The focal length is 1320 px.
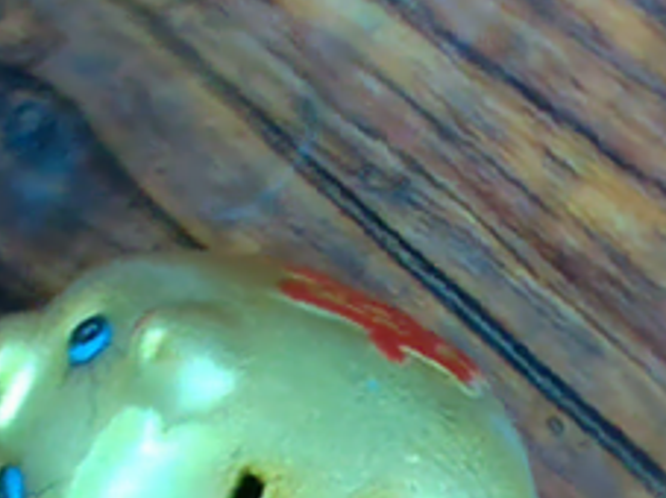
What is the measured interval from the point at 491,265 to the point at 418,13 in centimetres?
8.5

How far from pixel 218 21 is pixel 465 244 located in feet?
0.353

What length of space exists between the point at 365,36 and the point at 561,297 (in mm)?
107

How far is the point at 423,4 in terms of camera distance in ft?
1.401

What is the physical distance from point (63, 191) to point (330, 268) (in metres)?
0.090

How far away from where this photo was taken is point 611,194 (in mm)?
443

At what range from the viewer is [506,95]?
43.4 centimetres

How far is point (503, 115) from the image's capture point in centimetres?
43.5

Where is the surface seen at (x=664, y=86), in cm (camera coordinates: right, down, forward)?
(10.6, -5.2, 44.2)

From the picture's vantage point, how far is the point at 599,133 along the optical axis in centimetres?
44.1

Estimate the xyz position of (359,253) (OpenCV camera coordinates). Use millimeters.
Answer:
(9, 1, 433)

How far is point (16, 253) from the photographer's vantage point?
0.416m

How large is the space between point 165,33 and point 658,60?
15.9 centimetres

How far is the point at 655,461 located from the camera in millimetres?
456

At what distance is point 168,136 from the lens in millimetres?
419

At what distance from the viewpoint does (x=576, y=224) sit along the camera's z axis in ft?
1.452

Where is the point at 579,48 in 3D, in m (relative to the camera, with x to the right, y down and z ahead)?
(0.078, -0.064, 0.436)
